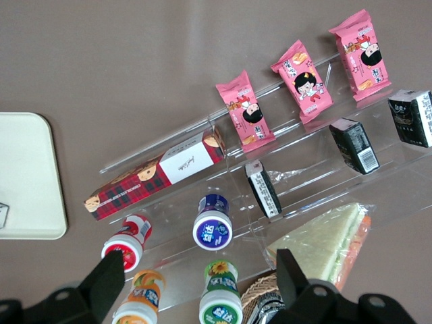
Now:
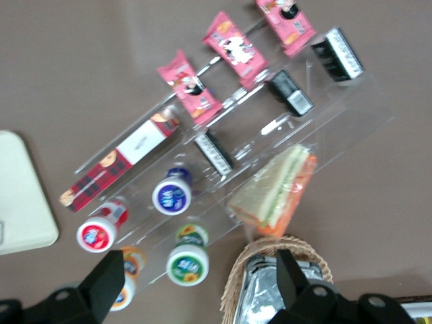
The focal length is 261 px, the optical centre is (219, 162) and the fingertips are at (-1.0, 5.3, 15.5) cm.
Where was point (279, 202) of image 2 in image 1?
[337, 269]
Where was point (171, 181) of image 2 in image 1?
[216, 216]
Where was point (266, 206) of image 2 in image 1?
[326, 273]
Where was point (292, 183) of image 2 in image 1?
[348, 249]
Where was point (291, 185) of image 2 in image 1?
[348, 250]
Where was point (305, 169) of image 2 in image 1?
[360, 232]
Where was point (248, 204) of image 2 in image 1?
[301, 261]
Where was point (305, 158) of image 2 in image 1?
[361, 219]
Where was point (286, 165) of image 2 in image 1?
[345, 228]
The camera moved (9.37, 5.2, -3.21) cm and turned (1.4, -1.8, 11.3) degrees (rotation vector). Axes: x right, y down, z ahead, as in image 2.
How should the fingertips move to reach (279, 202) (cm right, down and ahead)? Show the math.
Same point in image 1: (337, 269)
Lens distortion: small
Corrected for the turn = (337, 269) rotated by (-1.4, 1.8, -11.3) degrees = (368, 252)
Shift in x = 368 − 279 = 89 px
Pixels from centre = 368 − 219 = 149 px
Depth = (focal length × move right − pixels from centre × move ahead) ÷ shift = (261 × 9.37 − 149 × (-3.21)) ÷ 89 = (2445.57 − (-478.29)) ÷ 89 = 2923.86 ÷ 89 = 32.9 cm
Right of the camera = (x − centre x) × depth ÷ focal length = (279 − 219) × 32.9 ÷ 261 = 7.6 cm
Down from the camera = (y − centre y) × depth ÷ focal length = (202 − 162) × 32.9 ÷ 261 = 5.0 cm
Offset = (right, down, depth) − fingertips = (7.6, 5.0, 32.9) − (-1.0, 5.3, 15.5) = (8.6, -0.3, 17.4) cm
If I closed now, would that point be between the fingertips? no
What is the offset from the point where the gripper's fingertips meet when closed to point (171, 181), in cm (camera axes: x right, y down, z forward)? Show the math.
Same point in image 1: (216, 216)
Lens distortion: small
Corrected for the turn = (216, 216) rotated by (-1.4, 1.8, -11.3) degrees = (235, 221)
Shift in x = 235 − 171 = 64 px
Pixels from centre = 235 − 219 = 16 px
Depth = (focal length × move right − pixels from centre × move ahead) ÷ shift = (261 × 9.37 − 16 × (-3.21)) ÷ 64 = (2445.57 − (-51.36)) ÷ 64 = 2496.93 ÷ 64 = 39.0 cm
Right of the camera = (x − centre x) × depth ÷ focal length = (171 − 219) × 39.0 ÷ 261 = -7.2 cm
Down from the camera = (y − centre y) × depth ÷ focal length = (181 − 162) × 39.0 ÷ 261 = 2.8 cm
Offset = (right, down, depth) − fingertips = (-7.2, 2.8, 39.0) − (-1.0, 5.3, 15.5) = (-6.2, -2.5, 23.5) cm
If I closed now, would that point be between the fingertips? no
